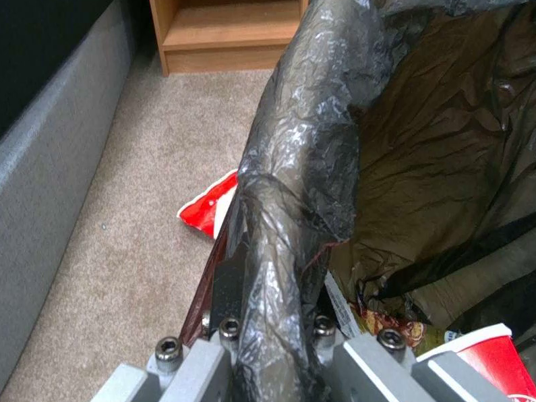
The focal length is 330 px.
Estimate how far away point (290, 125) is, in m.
0.134
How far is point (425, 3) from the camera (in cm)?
15.1
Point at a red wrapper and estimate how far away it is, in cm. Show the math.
Pixel: (207, 206)
Edges: (195, 228), (222, 177)
Apparent size = sqrt((222 - 195)**2 + (228 - 177)**2) = 58 px
Physical size ~ 11.2 cm
Depth = focal length * physical size / apparent size = 330 * 11.2 / 58 = 63.7 cm
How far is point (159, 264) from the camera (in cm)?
59.8
